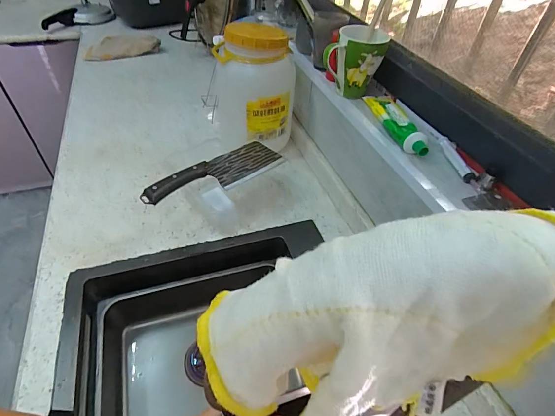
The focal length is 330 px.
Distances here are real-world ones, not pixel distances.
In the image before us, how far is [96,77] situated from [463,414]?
1.271 metres

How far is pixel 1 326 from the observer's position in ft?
4.141

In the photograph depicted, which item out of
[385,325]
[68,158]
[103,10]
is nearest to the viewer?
[385,325]

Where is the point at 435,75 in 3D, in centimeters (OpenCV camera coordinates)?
(27.3, -22.8, 56.6)

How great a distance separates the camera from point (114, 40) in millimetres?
1297

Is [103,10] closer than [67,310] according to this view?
No

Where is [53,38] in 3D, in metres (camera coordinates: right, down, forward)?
(-0.892, -0.673, 1.305)

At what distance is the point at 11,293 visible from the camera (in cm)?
135.6

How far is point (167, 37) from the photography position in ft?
4.348

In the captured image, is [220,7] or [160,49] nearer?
[220,7]

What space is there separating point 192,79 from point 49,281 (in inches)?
31.20

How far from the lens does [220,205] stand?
2.287 ft

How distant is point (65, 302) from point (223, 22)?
103.8 cm

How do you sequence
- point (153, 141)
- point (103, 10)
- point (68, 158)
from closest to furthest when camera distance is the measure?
1. point (68, 158)
2. point (153, 141)
3. point (103, 10)

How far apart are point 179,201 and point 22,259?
130.2 cm

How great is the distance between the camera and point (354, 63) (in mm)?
596

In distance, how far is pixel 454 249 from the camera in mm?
123

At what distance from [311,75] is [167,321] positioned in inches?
24.16

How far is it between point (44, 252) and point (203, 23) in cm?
109.4

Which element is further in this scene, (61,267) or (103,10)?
(103,10)

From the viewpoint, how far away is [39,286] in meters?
0.542

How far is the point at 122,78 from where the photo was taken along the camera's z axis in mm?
1093

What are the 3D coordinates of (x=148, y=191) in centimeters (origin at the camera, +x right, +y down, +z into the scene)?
(-21.7, -2.8, 55.1)
